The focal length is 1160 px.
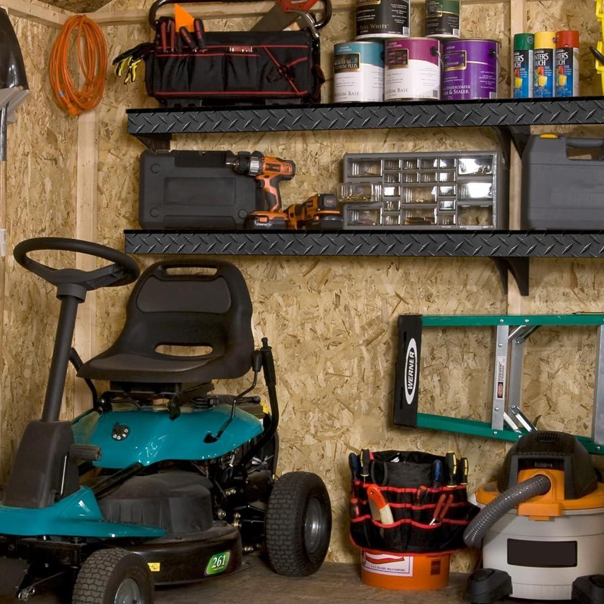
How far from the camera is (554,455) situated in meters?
3.79

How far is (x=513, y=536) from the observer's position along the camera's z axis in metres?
3.83

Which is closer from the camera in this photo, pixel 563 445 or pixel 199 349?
pixel 563 445

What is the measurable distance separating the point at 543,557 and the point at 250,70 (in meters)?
1.97

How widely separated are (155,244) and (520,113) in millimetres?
1406

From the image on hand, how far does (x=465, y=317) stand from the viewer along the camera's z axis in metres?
4.22

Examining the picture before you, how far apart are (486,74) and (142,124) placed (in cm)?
129

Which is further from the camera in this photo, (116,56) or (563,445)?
(116,56)

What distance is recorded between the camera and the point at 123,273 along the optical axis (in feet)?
11.5

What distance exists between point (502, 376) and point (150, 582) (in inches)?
61.8

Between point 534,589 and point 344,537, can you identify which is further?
point 344,537

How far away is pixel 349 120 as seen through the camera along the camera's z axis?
13.8 feet

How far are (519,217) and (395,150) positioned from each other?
54 cm

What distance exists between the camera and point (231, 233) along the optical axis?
14.0 ft

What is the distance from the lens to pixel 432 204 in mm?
4239

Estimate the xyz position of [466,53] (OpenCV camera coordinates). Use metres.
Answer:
(0.59, -0.89, 4.15)

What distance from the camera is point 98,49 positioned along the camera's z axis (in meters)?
4.65

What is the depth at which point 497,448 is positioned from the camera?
4.40 m

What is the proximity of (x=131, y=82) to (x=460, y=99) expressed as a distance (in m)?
1.39

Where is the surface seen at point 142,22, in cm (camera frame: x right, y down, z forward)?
(-65, -114, 470)

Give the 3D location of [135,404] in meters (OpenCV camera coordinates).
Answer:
(-0.56, 0.34, 3.89)
